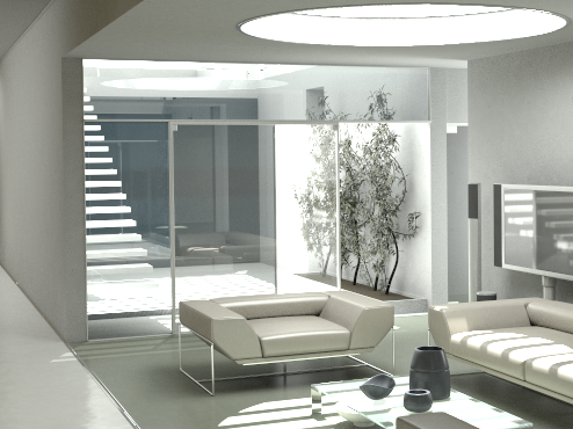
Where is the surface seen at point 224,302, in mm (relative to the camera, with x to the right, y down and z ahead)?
(-497, 706, 8394)

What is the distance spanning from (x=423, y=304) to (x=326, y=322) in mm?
3388

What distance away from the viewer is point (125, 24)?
24.3 feet

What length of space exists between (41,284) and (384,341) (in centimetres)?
434

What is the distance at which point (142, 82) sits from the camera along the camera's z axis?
10073 millimetres

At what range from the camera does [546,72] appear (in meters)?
8.99

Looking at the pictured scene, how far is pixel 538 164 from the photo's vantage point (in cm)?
916

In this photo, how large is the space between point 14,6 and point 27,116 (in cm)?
252

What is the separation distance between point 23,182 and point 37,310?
83.9 inches

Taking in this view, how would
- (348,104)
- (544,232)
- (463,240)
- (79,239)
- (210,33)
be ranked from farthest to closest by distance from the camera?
(463,240) → (348,104) → (79,239) → (544,232) → (210,33)

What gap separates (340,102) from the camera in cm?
1077

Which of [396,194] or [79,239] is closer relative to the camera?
[79,239]

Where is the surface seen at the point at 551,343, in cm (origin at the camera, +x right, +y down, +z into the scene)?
(183, 90, 705)

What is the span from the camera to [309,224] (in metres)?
10.7

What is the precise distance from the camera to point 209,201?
33.8 feet

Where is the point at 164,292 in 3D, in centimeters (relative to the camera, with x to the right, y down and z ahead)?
(-120, 77, 1025)

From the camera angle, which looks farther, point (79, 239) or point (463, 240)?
point (463, 240)

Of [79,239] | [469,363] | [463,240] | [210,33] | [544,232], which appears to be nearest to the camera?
[469,363]

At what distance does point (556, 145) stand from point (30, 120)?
6.55m

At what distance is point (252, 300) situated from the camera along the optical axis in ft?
27.8

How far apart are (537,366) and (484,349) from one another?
2.19 feet

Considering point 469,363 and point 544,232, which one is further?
point 544,232

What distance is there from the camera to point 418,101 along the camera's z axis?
436 inches
